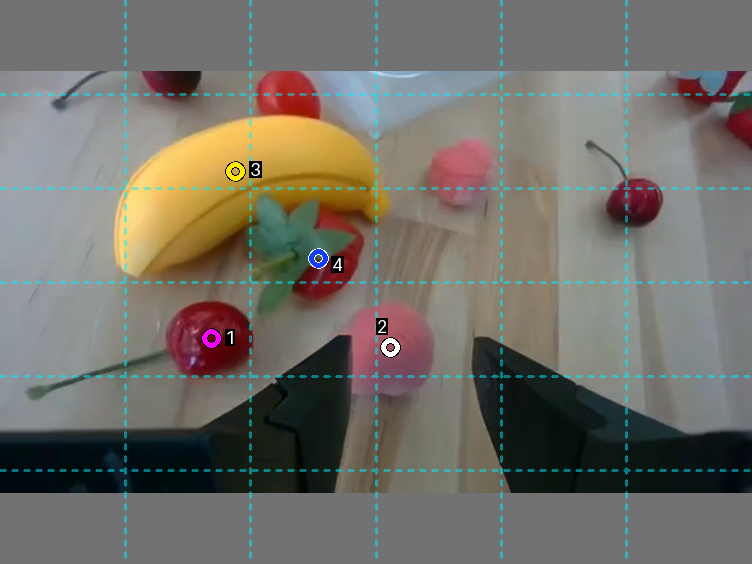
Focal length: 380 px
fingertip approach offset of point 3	1.1 inches
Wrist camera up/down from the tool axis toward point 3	Up
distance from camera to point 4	4.7 inches
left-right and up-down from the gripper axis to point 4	Left: 1.2 inches; up: 0.9 inches
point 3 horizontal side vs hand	Left
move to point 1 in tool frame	Left: 2.4 inches; up: 0.0 inches; forward: 0.2 inches
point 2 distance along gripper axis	0.9 inches
